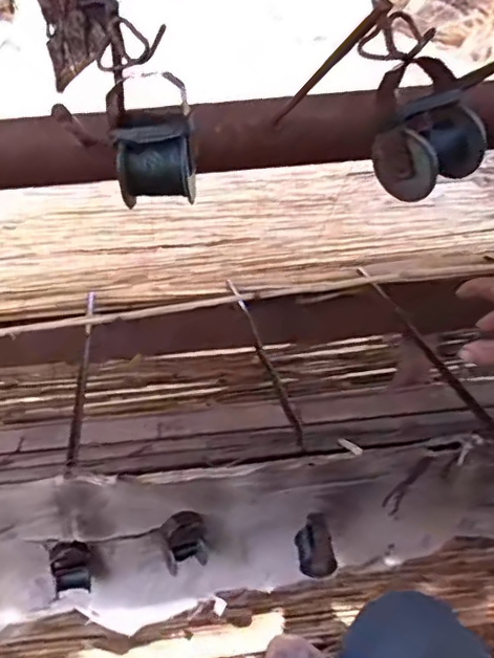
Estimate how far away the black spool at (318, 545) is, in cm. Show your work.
Edge pixels: (308, 514), (323, 578)
Real size ~ 8.3 cm
Size in pixels = sqrt((323 - 308)**2 + (578 - 514)**2) = 66 px
Focal length ~ 610 px
Depth = focal length * real size / size in pixels = 610 * 8.3 / 66 = 76.7 cm
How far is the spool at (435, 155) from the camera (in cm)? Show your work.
Edge pixels: (376, 179), (483, 122)
Real size ~ 7.4 cm
Size in pixels = sqrt((483 - 376)**2 + (179 - 122)**2) = 121 px
Depth = focal length * real size / size in pixels = 610 * 7.4 / 121 = 37.3 cm
